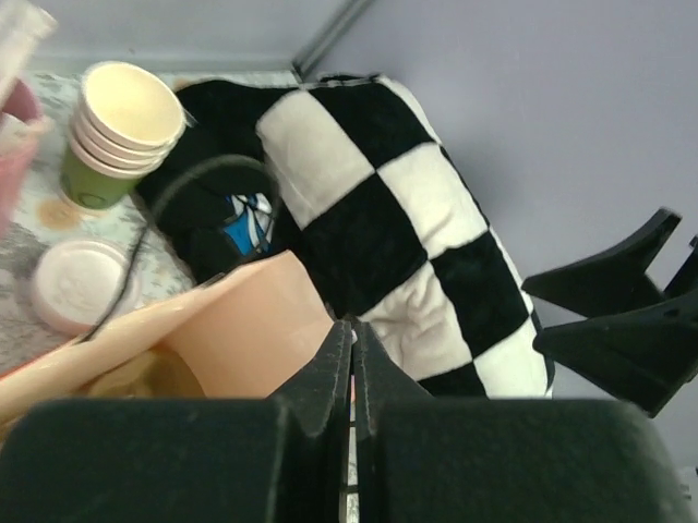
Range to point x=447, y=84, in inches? 31.7 inches
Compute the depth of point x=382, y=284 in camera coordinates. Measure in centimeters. 61.6 centimeters
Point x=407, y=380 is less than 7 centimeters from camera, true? Nope
